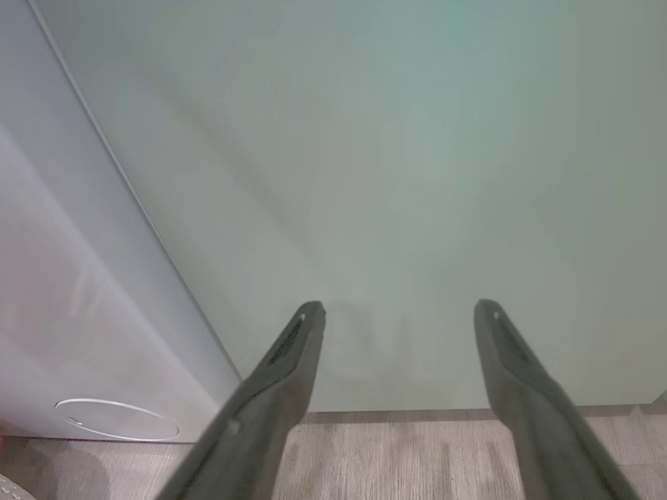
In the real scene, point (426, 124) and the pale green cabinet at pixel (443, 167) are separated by 1 inch, point to point.
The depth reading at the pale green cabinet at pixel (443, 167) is 8 inches.
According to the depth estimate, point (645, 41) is 6 inches from the camera.
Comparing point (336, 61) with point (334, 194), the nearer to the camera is point (336, 61).
